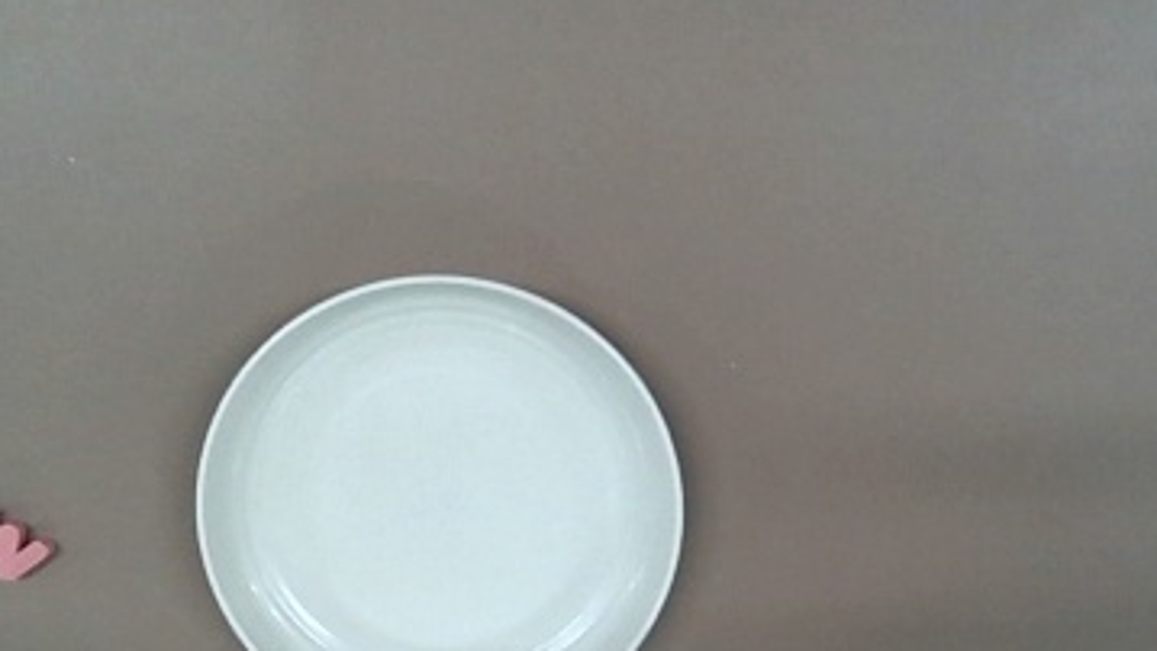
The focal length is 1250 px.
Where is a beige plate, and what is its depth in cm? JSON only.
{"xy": [443, 501], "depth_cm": 52.7}
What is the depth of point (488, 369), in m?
0.511
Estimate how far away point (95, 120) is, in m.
0.488
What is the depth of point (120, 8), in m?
0.477
